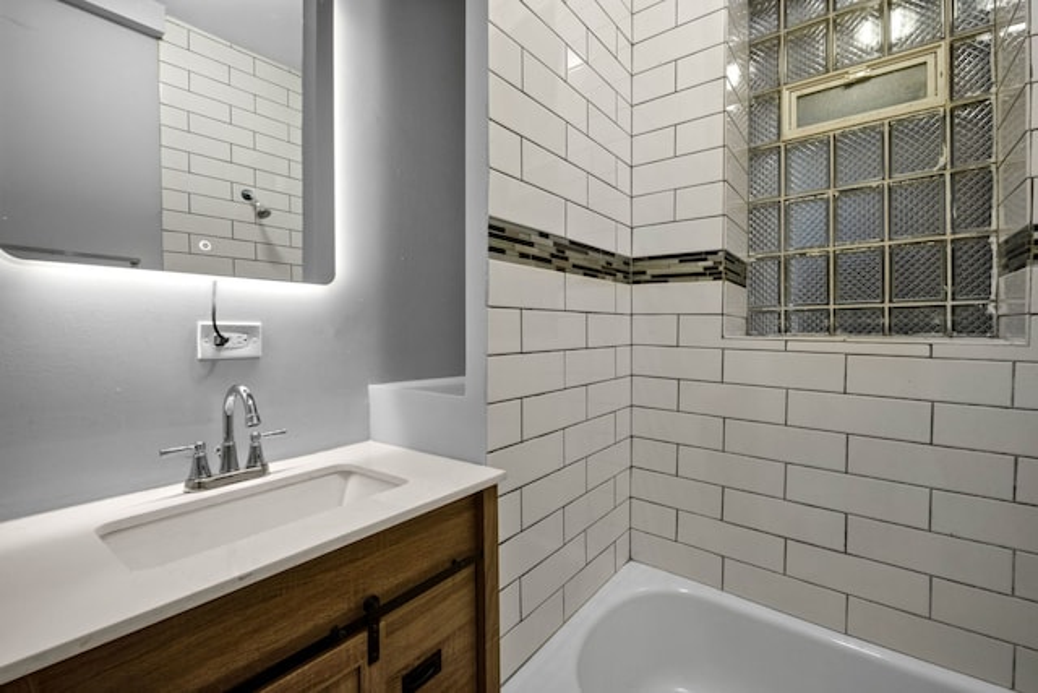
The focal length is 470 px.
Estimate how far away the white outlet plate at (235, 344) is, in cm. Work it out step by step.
Endpoints: (196, 340), (262, 340)
True size ≈ 15.0 cm
Size in pixels = 262 - 196 = 66 px
Depth = focal length × true size / size in pixels = 470 × 15.0 / 66 = 106.8 cm
